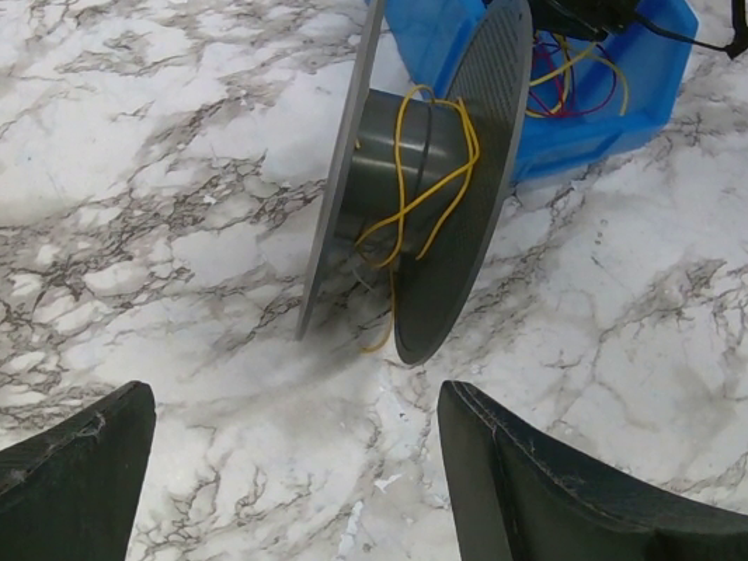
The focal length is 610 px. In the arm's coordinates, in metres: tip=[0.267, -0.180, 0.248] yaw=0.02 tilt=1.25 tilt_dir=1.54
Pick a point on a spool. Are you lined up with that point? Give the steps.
Spool: pixel (490, 83)
Spot straight below the gripper: (257, 491)
Error right in the picture ≈ 0.095 m
Error up in the picture ≈ 0.170 m
Picture right, in the arm's axes = (cos(yaw), sin(yaw)) = (cos(0.02), sin(0.02)) = (1.000, 0.020)
Picture up, in the arm's axes = (-sin(yaw), cos(yaw)) = (-0.020, 1.000)
Move = error right * picture right + error up * picture up = 0.095 * (1.000, 0.020) + 0.170 * (-0.020, 1.000) = (0.092, 0.172) m
Goal = tip + move = (0.267, -0.180) + (0.092, 0.172) = (0.359, -0.008) m
Length of the move = sqrt(0.092^2 + 0.172^2) = 0.195 m
Lined up (within 0.02 m)? 0.195 >= 0.02, so no
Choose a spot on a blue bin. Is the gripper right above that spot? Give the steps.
Blue bin: pixel (435, 9)
Spot straight below the gripper: (257, 491)
Error right in the picture ≈ 0.105 m
Error up in the picture ≈ 0.310 m
Picture right, in the arm's axes = (cos(yaw), sin(yaw)) = (cos(0.02), sin(0.02)) = (1.000, 0.020)
Picture up, in the arm's axes = (-sin(yaw), cos(yaw)) = (-0.020, 1.000)
Move = error right * picture right + error up * picture up = 0.105 * (1.000, 0.020) + 0.310 * (-0.020, 1.000) = (0.099, 0.312) m
Goal = tip + move = (0.267, -0.180) + (0.099, 0.312) = (0.366, 0.132) m
Length of the move = sqrt(0.099^2 + 0.312^2) = 0.327 m
Lined up (within 0.02 m)? 0.327 >= 0.02, so no
